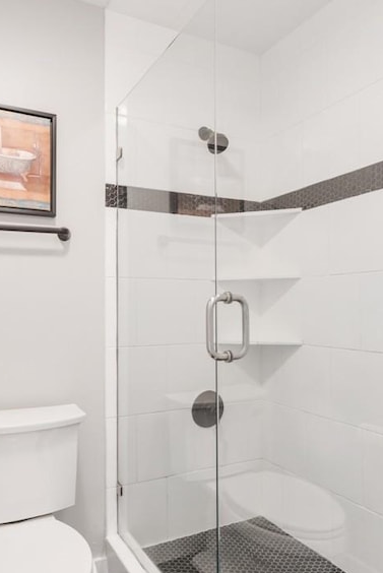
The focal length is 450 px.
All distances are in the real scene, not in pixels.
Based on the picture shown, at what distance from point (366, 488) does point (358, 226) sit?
0.87m

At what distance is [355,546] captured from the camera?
4.77ft

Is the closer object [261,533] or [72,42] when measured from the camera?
[261,533]

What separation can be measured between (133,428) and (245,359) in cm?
64

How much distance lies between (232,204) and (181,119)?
15.5 inches

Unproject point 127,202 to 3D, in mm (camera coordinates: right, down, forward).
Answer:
(-282, -361, 1985)

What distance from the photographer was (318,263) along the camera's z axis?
1706 millimetres

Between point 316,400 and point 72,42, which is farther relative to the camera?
point 72,42

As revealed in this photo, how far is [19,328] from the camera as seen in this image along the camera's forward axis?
178 centimetres

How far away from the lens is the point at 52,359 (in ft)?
6.02

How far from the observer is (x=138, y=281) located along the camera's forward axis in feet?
6.24

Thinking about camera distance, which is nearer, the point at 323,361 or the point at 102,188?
the point at 323,361

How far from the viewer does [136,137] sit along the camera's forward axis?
193 centimetres

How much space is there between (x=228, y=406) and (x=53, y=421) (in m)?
0.64

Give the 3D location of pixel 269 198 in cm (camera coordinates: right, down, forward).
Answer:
(29, -33, 175)

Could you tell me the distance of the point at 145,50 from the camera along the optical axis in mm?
2131

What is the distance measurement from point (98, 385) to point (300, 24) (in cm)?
165

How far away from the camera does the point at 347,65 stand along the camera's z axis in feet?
5.41

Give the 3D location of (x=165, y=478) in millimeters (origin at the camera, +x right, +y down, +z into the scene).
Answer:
(-106, 758, 1755)

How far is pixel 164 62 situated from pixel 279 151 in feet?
1.90

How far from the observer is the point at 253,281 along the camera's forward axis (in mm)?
1670
